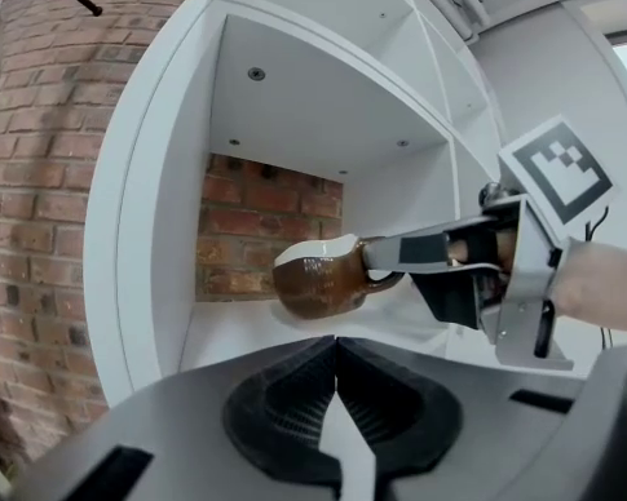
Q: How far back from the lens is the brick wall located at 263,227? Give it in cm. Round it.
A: Maybe 39 centimetres.
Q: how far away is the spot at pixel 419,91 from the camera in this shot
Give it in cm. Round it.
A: Its depth is about 22 centimetres.
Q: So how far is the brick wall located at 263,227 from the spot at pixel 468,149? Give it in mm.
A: Looks like 392 millimetres.
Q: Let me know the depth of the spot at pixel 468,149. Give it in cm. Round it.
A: 22 centimetres, roughly.
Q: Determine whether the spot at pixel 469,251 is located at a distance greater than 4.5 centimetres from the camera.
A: yes
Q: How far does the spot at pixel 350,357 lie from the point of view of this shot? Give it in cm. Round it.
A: It's about 9 centimetres away.
